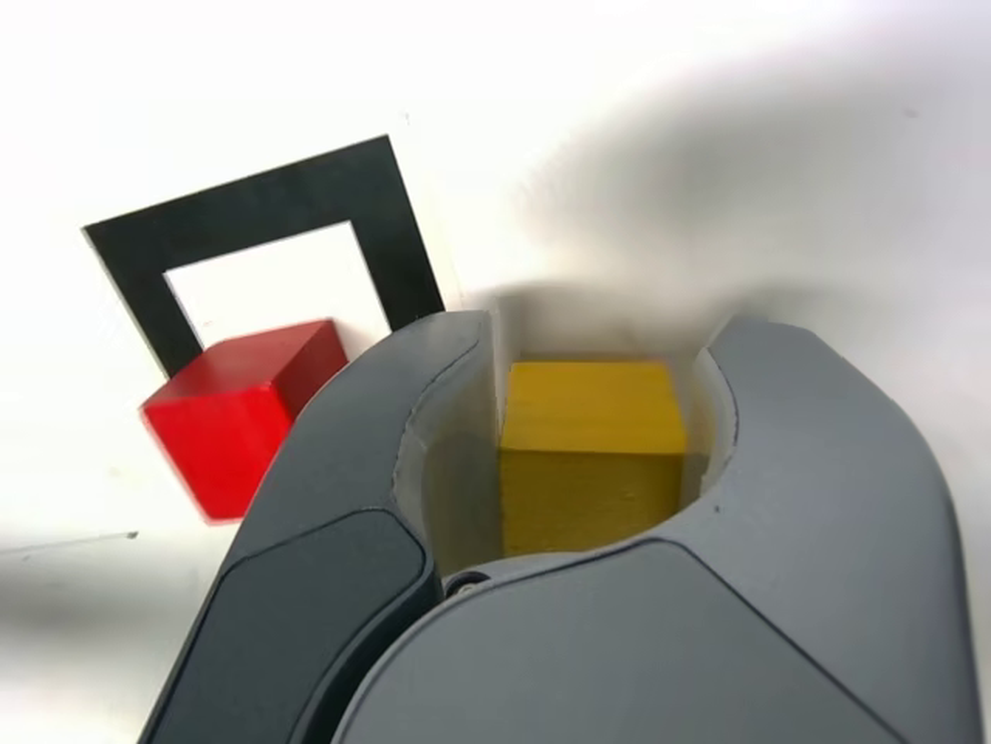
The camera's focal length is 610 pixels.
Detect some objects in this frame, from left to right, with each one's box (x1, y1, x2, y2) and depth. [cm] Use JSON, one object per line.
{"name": "black square frame", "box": [84, 136, 444, 377], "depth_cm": 16.1}
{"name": "red cube", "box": [141, 321, 347, 519], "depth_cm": 15.2}

